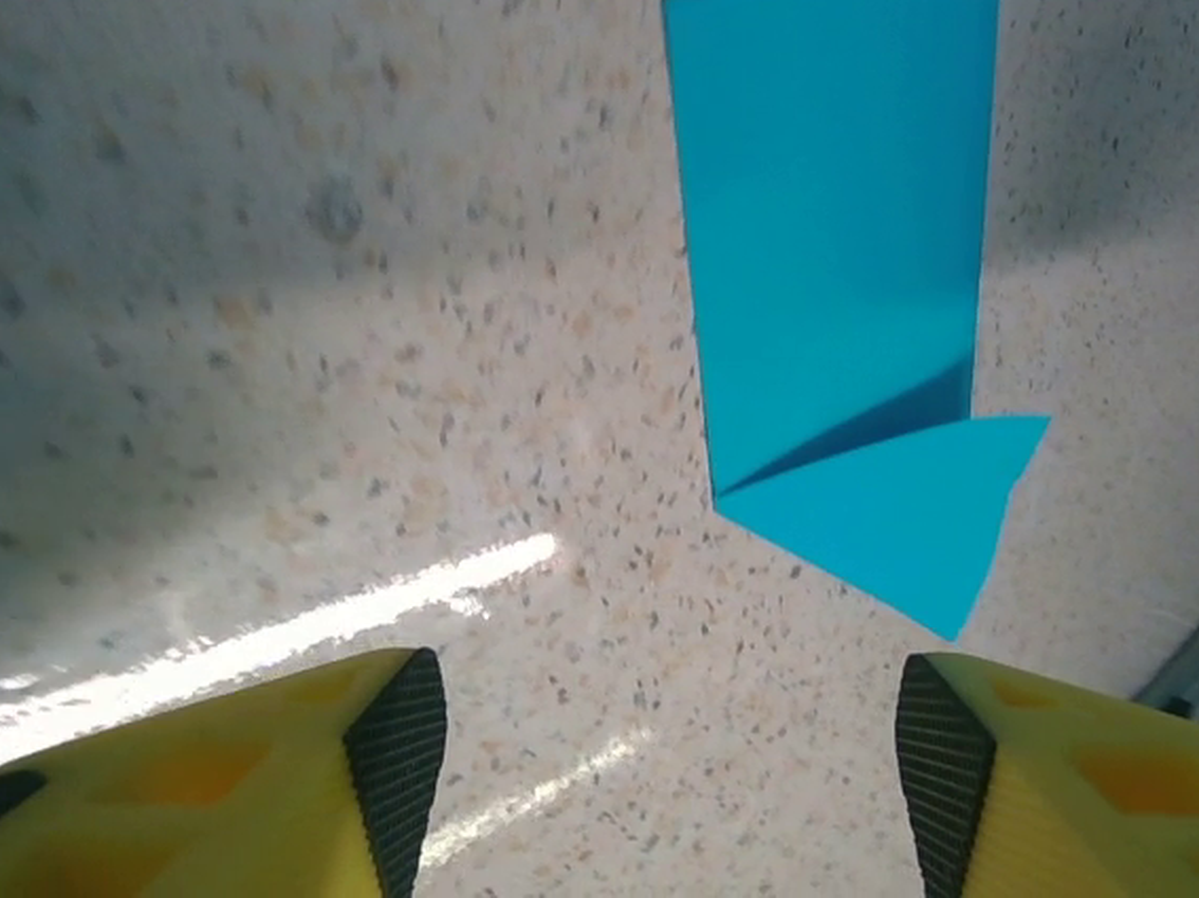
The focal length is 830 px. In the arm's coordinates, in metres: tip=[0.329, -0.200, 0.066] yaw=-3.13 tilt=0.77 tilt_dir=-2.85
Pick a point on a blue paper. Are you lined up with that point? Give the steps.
Blue paper: pixel (834, 96)
Where the gripper would land if it went straight down: (439, 534)
Offset right in the image: about 0.093 m
Offset up in the image: about 0.070 m
Image right, in the arm's axes = (cos(yaw), sin(yaw)) = (cos(-3.13), sin(-3.13)) = (-1.000, -0.012)
Image up, in the arm's axes = (-sin(yaw), cos(yaw)) = (0.012, -1.000)
Move = offset right * image right + offset up * image up = 0.093 * (-1.000, -0.012) + 0.070 * (0.012, -1.000) = (-0.092, -0.071) m
Goal = tip + move = (0.329, -0.200) + (-0.092, -0.071) = (0.237, -0.271) m
Distance to move = sqrt((-0.092)^2 + (-0.071)^2) = 0.116 m
Lined up (within 0.02 m)? 0.116 >= 0.02, so no
